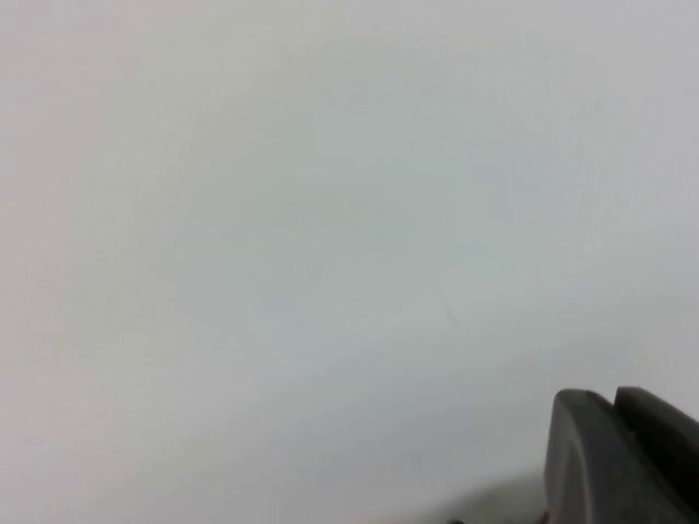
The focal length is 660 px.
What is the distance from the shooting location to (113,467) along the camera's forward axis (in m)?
0.451

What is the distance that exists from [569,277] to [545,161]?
95 mm

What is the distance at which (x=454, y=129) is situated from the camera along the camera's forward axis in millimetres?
365

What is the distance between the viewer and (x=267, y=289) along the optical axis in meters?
0.392

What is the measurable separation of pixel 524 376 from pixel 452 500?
0.126m

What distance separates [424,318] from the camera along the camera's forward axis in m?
0.438

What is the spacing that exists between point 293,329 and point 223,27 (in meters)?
0.184

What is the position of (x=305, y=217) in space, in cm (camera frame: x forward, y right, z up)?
(37.1, -2.3, 3.0)

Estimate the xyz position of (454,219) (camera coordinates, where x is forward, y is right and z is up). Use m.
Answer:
(0.399, 0.066, 0.031)

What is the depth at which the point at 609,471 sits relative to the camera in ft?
0.274

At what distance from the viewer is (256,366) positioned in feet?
1.394

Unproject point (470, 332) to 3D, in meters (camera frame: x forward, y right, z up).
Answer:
(0.454, 0.086, -0.042)

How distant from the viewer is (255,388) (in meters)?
0.436

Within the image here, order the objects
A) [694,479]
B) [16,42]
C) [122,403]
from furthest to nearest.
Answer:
[122,403], [16,42], [694,479]

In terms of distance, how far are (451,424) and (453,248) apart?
0.153 metres

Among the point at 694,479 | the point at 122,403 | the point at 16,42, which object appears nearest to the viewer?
the point at 694,479

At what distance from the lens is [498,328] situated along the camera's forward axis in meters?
0.457

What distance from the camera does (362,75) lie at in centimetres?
33.3

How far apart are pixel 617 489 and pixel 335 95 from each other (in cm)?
28.2

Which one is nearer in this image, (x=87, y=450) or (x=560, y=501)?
(x=560, y=501)

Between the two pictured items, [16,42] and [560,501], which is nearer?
[560,501]

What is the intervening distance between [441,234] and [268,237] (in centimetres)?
10.7
